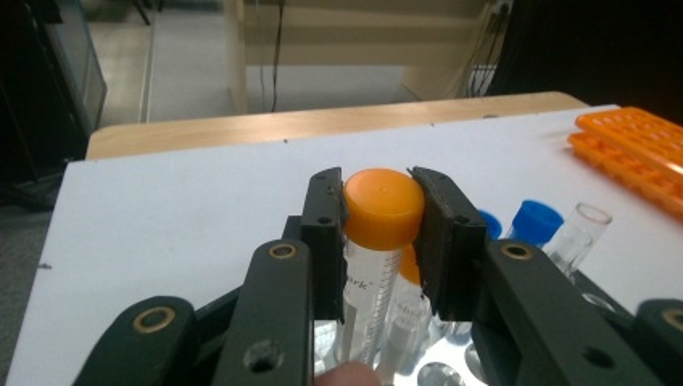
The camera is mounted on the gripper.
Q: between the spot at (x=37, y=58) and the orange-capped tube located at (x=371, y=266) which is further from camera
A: spot at (x=37, y=58)
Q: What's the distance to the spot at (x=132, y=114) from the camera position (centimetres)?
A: 168.8
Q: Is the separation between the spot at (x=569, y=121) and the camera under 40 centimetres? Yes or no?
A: no
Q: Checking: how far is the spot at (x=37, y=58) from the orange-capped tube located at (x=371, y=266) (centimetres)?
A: 138.5
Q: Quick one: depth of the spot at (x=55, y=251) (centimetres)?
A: 23.8
